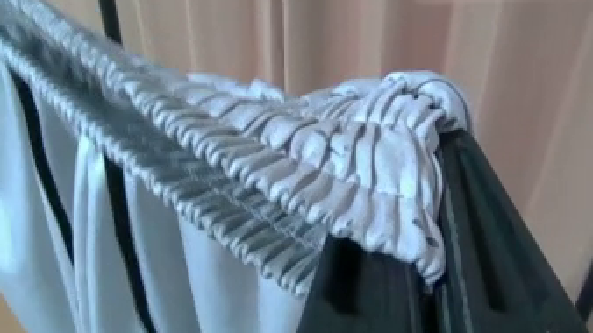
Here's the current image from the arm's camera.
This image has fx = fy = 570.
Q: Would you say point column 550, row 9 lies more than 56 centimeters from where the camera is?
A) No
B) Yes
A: B) Yes
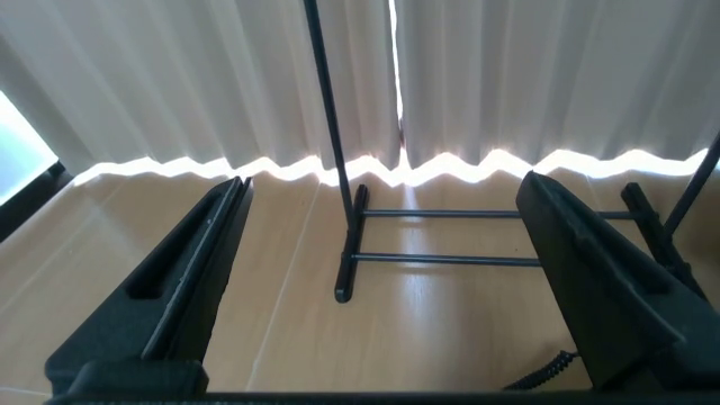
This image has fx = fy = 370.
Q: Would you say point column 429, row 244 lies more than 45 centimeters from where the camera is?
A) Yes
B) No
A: A) Yes
